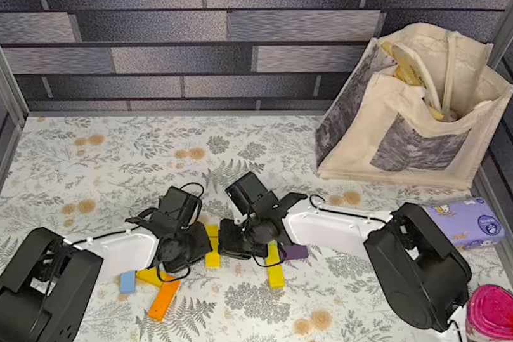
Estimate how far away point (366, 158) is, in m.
1.030
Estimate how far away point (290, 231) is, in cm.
71.6
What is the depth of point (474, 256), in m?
0.976
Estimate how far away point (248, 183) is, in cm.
80.8
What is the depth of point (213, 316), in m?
0.895
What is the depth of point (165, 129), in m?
1.203
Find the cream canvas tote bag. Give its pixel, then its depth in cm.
(411, 110), 88.6 cm
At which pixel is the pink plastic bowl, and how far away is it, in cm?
(493, 309), 79.8 cm
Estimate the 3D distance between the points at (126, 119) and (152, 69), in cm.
15.6
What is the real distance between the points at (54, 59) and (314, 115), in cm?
68.5
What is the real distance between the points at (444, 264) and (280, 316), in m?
0.409
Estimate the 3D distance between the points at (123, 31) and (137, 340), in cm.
67.9
